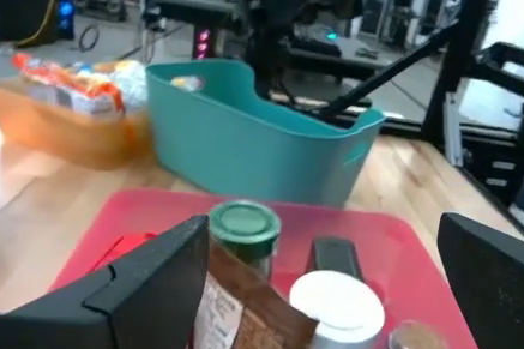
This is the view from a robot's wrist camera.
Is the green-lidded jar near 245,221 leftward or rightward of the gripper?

Left.

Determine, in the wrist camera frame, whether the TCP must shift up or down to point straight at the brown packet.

Down.

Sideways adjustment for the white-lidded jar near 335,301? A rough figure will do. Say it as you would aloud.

Right one centimetre.

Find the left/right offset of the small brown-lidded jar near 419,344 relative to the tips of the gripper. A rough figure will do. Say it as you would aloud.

Right seven centimetres.

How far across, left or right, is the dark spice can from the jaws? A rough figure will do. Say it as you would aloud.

Right two centimetres.

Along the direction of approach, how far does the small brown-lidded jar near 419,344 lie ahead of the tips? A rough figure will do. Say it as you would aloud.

Eight centimetres.

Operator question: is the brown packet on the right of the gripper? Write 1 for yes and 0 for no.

0

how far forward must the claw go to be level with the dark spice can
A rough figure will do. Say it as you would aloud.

Twelve centimetres.

